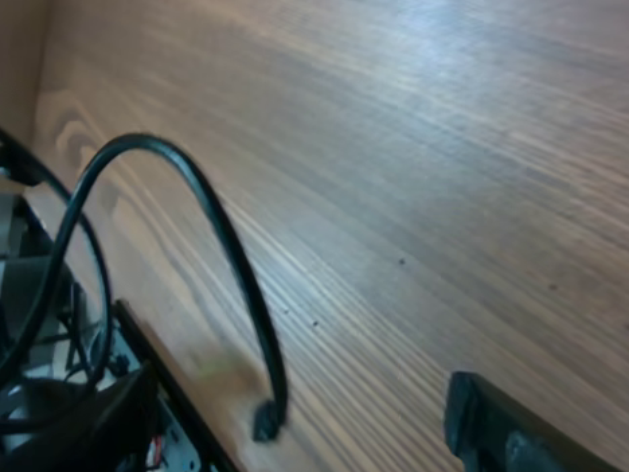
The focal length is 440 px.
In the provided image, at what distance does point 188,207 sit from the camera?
436mm

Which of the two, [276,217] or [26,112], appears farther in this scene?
[26,112]

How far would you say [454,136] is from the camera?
257mm

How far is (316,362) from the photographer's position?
1.103 ft

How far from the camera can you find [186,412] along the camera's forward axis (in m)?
0.440

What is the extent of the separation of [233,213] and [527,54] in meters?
0.258

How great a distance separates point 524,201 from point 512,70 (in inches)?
2.78

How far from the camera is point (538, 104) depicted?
0.745 ft

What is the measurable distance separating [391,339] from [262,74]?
0.766ft

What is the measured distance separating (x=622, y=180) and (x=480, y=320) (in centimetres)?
10.1

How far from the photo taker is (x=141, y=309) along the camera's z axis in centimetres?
51.2

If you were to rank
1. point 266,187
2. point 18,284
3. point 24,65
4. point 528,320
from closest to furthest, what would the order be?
point 528,320
point 266,187
point 24,65
point 18,284

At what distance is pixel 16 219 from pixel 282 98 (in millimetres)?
2242

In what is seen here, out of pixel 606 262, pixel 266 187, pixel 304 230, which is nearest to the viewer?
pixel 606 262

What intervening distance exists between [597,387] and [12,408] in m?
0.427

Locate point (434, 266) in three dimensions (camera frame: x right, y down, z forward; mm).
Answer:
(74, 19, 269)

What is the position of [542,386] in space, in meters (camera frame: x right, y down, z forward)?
(0.121, 0.080, 0.233)

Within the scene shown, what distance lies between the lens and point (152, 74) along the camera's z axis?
0.471 m

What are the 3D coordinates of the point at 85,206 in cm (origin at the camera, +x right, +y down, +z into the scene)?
(-32.1, -4.2, 60.3)

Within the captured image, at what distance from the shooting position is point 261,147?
364 mm

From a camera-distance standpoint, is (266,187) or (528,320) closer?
(528,320)

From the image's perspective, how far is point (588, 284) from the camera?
0.711 feet
